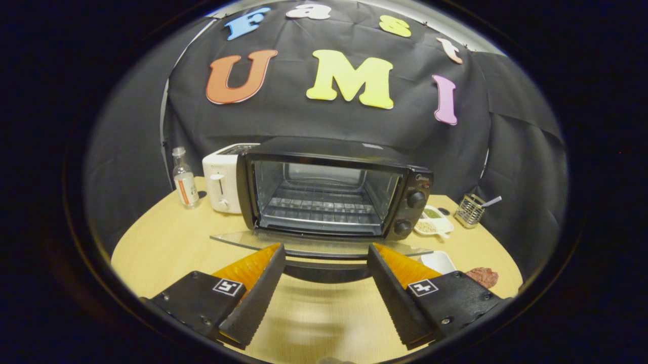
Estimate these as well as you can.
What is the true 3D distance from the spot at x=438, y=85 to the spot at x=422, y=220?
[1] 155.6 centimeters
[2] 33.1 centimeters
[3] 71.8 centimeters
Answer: 3
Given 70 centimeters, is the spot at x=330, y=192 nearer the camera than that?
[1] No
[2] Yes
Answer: 2
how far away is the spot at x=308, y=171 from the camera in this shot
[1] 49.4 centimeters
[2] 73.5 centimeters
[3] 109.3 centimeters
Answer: 1
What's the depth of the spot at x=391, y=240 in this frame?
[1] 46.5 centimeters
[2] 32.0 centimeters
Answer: 2
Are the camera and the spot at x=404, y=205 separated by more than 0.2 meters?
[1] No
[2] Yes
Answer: 2
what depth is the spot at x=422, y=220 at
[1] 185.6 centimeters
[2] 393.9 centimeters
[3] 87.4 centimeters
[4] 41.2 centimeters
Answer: 4
